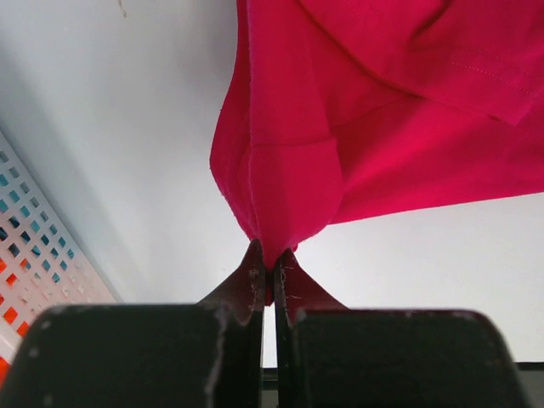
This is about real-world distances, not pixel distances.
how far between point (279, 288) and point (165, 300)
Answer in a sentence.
I get 22.2 cm.
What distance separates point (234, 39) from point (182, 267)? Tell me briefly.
17.0 cm
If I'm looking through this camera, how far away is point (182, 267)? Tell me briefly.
Approximately 26.4 cm.
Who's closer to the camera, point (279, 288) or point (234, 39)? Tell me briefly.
Point (279, 288), by the look of it.
